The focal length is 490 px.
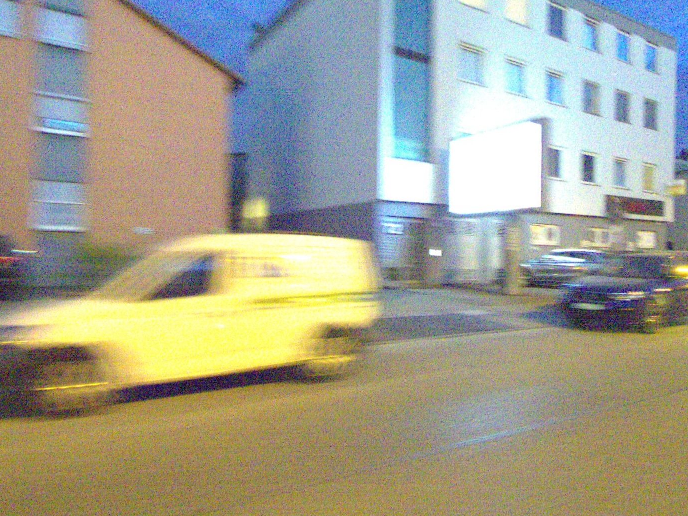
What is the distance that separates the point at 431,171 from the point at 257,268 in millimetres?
14377

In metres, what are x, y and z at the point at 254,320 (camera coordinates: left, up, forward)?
(1.01, -0.67, 5.55)

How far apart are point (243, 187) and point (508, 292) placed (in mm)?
22168

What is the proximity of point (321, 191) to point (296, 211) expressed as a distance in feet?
8.51

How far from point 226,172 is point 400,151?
21.9 ft

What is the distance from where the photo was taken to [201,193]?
60.5ft

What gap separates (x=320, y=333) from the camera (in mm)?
6032

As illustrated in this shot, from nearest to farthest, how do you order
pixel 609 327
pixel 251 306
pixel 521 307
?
pixel 251 306
pixel 609 327
pixel 521 307

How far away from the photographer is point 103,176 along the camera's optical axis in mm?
16656

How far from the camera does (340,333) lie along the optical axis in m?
6.23

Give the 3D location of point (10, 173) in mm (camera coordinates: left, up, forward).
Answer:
(10549, 2561, 15238)

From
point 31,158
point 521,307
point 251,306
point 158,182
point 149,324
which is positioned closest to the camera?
point 149,324

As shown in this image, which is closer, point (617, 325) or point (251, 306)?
point (251, 306)

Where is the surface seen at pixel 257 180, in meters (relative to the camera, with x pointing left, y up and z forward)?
(4.95, 4.26, 28.08)

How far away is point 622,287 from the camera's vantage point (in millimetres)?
10488

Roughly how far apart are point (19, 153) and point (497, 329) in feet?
49.5

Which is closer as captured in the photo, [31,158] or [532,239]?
[31,158]

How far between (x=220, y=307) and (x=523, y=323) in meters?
8.07

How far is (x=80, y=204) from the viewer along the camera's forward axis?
16.5 meters

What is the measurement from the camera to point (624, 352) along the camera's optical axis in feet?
26.3

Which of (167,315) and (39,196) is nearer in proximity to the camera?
(167,315)

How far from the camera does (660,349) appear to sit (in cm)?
836

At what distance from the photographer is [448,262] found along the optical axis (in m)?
19.8
